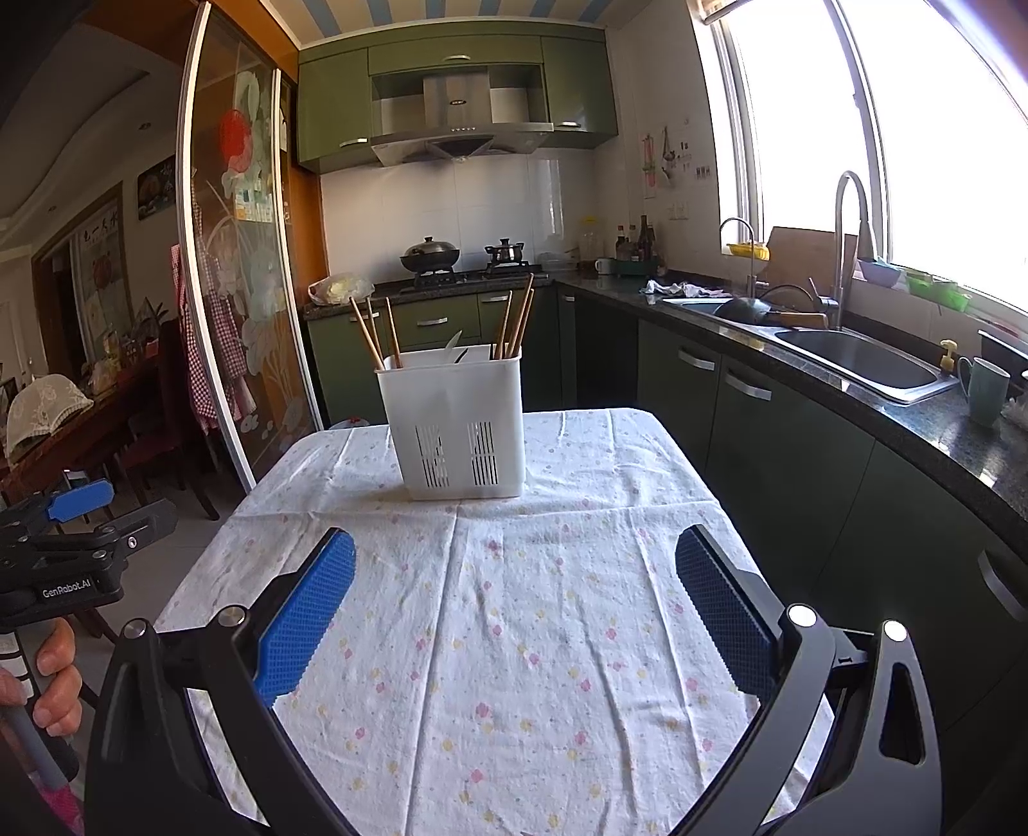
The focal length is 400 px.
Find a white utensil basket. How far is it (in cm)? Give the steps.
Location: (455, 416)
Edges: (390, 426), (522, 420)
Apparent size = √((522 − 390)² + (426 − 420)²) = 132 px
True size ≈ 13.6 cm
Distance = focal length × true size ÷ apparent size = 400 × 13.6 ÷ 132 = 41.2 cm
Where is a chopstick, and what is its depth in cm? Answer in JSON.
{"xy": [380, 364], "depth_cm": 38.9}
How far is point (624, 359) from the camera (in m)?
1.250
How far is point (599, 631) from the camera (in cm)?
26.5
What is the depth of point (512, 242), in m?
2.286
